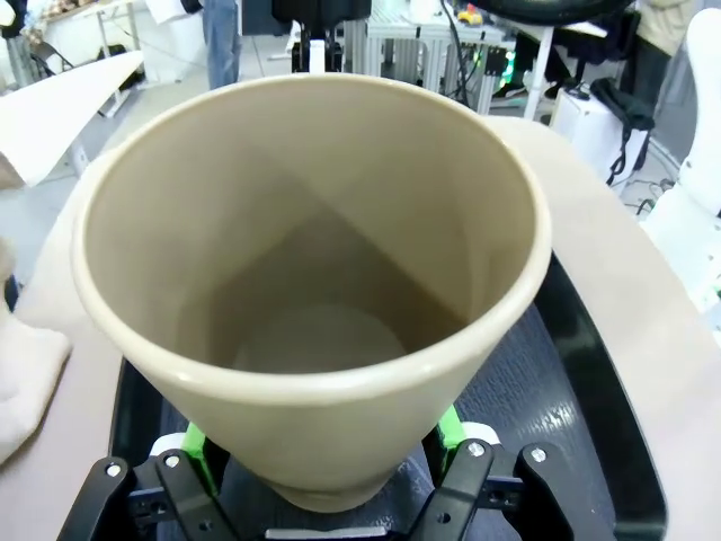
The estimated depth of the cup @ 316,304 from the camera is 16 cm.
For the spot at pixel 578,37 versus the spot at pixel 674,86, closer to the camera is the spot at pixel 578,37.
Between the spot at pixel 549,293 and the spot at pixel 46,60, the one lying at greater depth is the spot at pixel 46,60.
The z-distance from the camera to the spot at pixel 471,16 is 149 cm.
